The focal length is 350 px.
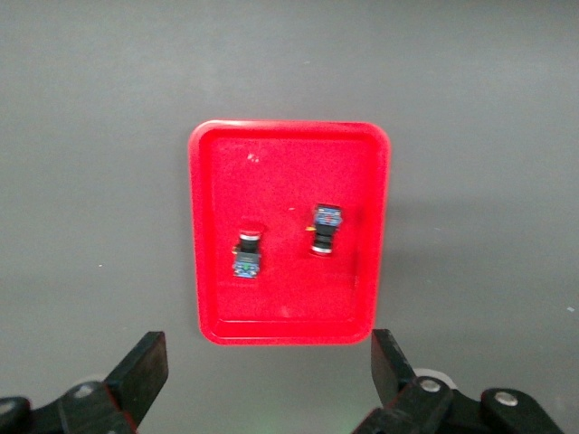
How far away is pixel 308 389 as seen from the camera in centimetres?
59.7

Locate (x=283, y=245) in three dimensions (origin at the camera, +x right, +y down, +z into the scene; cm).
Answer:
(-1.3, 3.7, 52.5)

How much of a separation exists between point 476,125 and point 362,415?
51.4 centimetres

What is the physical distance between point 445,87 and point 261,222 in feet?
1.041

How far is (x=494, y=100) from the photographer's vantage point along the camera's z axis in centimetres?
48.2

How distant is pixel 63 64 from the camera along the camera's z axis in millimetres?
448

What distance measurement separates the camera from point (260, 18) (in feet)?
1.456

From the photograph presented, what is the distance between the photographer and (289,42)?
45.2 centimetres

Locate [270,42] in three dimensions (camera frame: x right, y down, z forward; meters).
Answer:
(-0.029, -0.230, 0.451)

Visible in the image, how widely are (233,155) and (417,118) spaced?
0.260 metres

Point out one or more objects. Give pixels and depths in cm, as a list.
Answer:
- red buttons [245,257]: 50.8 cm
- red tray [289,171]: 49.5 cm

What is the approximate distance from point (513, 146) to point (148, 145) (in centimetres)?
51.5

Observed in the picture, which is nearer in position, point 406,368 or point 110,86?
point 406,368

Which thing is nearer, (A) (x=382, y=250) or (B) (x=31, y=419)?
(B) (x=31, y=419)

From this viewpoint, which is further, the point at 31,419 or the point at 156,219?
the point at 156,219

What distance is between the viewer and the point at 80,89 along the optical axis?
0.457 meters

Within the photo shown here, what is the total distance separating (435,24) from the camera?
0.454 metres

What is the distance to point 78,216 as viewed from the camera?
50.1 centimetres
